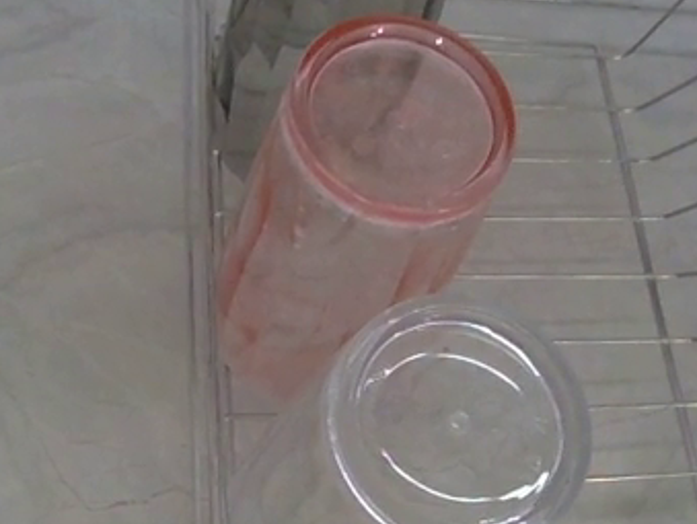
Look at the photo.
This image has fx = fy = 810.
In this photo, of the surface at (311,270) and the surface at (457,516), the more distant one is the surface at (311,270).
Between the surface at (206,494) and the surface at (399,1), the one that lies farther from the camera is the surface at (206,494).
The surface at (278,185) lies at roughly 0.216 m from the camera.
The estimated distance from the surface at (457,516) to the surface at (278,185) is 0.097 m.
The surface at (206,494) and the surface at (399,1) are 0.194 m apart.
